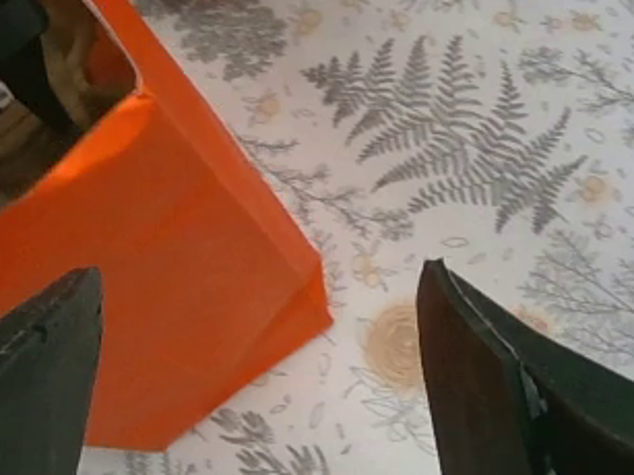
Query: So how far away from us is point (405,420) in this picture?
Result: 400 mm
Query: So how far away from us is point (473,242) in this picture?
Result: 419 mm
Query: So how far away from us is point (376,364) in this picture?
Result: 408 mm
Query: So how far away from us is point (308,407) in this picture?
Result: 407 mm
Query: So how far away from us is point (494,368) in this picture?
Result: 104 mm
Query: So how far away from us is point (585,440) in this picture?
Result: 77 mm
